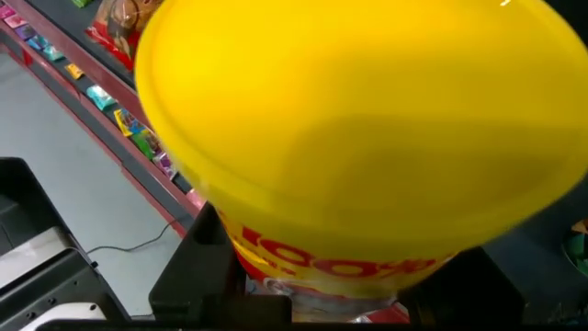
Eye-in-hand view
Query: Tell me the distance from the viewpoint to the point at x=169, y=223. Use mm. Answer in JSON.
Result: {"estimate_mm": 1217}
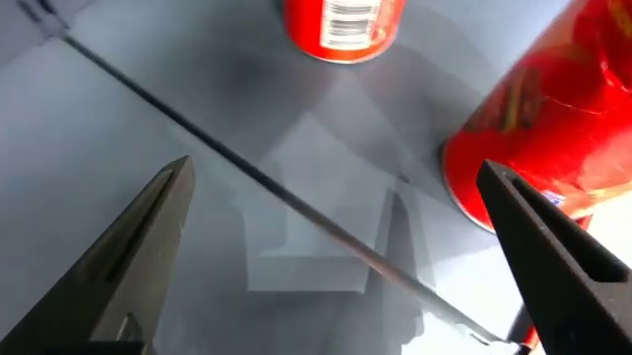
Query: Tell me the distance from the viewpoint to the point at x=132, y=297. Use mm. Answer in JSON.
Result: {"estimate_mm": 81}
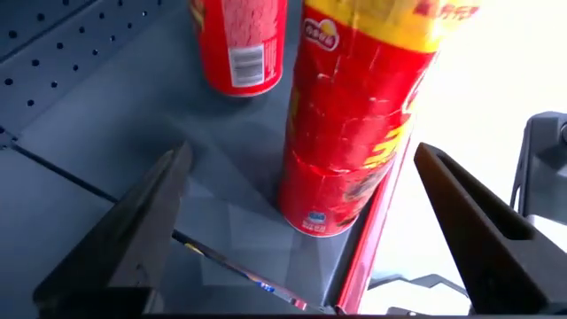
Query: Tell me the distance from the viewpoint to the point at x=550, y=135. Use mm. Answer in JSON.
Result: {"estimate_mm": 429}
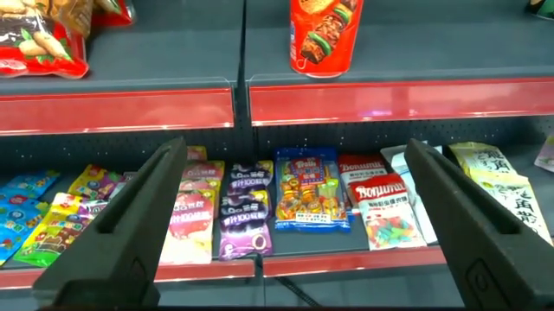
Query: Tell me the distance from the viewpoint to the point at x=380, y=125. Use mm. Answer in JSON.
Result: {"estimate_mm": 735}
